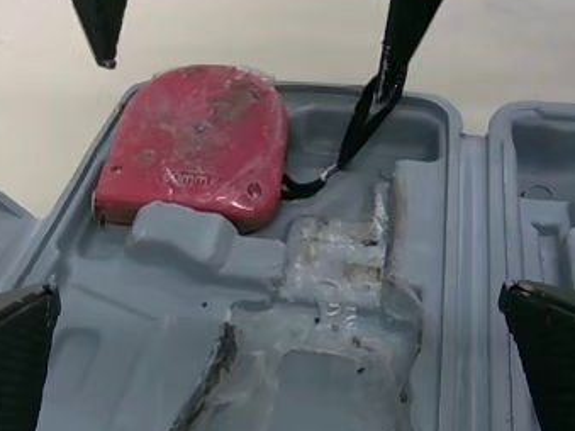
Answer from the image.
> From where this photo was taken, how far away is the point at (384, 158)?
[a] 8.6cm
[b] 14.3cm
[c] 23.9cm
c
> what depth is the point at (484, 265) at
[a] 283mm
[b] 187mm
b
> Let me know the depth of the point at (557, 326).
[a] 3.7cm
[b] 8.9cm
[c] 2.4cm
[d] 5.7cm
b
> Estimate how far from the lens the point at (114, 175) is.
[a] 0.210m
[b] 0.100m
a
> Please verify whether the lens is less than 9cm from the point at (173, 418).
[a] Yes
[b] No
b
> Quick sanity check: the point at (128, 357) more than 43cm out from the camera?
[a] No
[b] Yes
a
